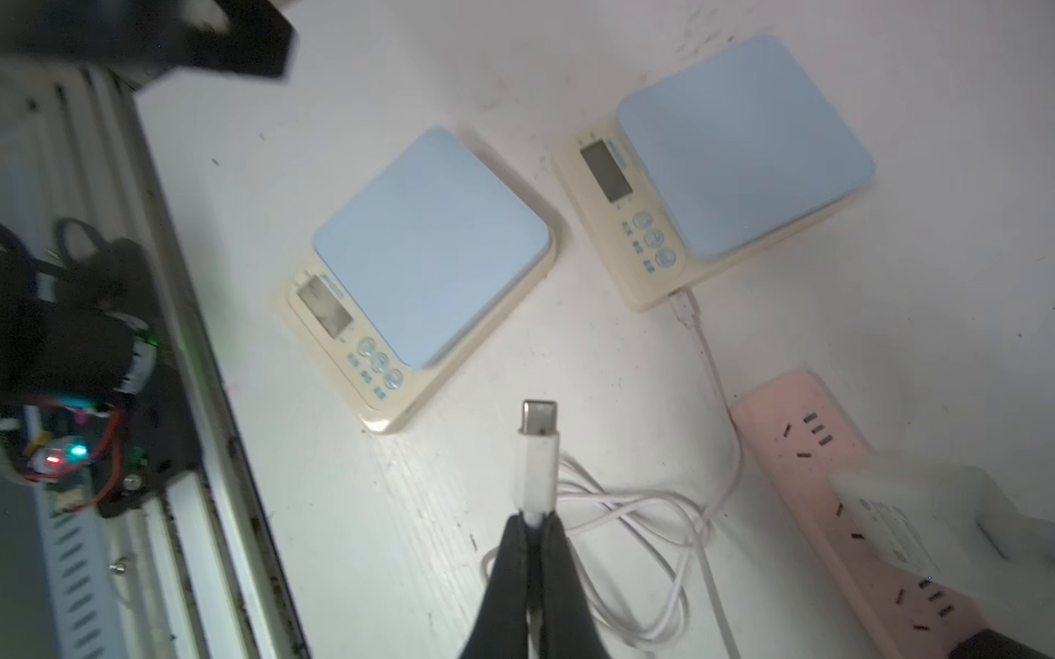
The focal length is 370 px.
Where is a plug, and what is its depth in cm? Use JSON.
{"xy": [536, 457], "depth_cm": 9.0}
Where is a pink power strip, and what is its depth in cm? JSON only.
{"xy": [798, 434], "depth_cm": 20.3}
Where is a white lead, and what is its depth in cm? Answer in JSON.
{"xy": [739, 448], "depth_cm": 22.6}
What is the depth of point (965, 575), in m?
0.140
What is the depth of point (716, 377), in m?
0.240
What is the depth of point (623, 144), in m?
0.266
